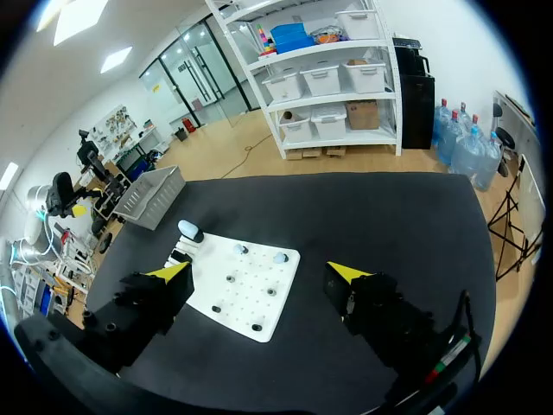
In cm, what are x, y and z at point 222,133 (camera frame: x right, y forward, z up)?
(-76.9, 307.3, 122.6)

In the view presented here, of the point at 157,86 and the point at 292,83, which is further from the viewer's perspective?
the point at 157,86

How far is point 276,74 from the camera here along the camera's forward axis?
1349mm

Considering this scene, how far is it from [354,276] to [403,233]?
0.237m

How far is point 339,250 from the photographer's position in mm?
268

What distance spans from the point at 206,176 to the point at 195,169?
1.271 ft

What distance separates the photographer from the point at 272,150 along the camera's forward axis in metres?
2.036

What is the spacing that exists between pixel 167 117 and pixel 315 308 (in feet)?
16.996

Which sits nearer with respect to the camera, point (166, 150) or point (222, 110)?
point (222, 110)

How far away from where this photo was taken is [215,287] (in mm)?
296

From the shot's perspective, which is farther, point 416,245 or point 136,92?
point 136,92

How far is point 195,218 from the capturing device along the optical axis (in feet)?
1.525

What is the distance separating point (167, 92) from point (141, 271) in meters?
4.585

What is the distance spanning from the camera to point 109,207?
2457 millimetres

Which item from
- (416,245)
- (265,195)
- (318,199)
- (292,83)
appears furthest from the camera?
(292,83)

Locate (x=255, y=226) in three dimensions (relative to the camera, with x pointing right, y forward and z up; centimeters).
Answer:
(-2.0, 36.8, -5.1)

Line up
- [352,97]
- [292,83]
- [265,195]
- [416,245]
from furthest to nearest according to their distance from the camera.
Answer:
[292,83]
[352,97]
[265,195]
[416,245]

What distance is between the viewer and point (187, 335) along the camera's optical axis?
0.245 m

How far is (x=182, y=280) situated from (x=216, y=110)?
13.992 ft

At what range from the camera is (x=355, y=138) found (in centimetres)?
137.9

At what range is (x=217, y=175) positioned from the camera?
2.138 metres

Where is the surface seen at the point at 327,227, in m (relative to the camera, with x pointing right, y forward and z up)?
(0.109, 0.303, -0.045)

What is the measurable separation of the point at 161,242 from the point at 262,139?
6.919 ft
